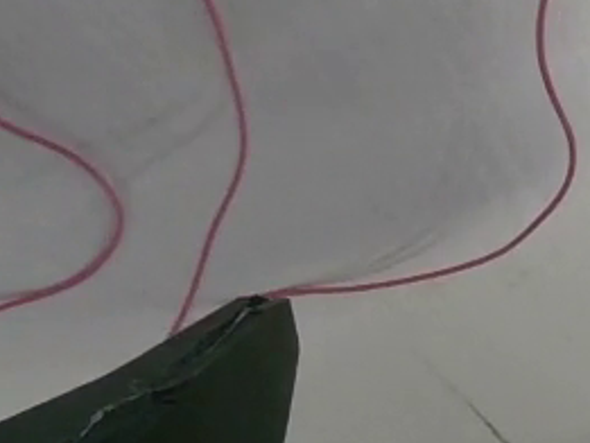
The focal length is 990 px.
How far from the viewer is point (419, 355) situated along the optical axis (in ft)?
0.803

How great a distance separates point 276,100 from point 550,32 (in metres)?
0.053

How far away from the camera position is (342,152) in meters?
0.198

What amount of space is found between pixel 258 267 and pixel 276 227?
0.013 m

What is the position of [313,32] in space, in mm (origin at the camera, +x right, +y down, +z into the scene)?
(4, -34, 178)

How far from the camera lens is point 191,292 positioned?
0.225 metres

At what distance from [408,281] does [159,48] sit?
79mm

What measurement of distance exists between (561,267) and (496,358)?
1.36 inches

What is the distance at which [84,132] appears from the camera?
194mm

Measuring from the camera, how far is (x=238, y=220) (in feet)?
0.690

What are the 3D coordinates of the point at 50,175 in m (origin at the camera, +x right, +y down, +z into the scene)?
(-0.045, -0.009, 0.201)

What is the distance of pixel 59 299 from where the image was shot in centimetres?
22.5

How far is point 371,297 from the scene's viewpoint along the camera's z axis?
228 mm

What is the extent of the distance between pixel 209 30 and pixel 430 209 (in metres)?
0.062

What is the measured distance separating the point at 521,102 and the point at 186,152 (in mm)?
66

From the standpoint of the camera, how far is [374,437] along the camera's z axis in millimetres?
268

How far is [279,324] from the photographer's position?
144 millimetres

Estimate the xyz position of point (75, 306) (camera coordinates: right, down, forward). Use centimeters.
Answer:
(-4.5, 1.8, 22.7)
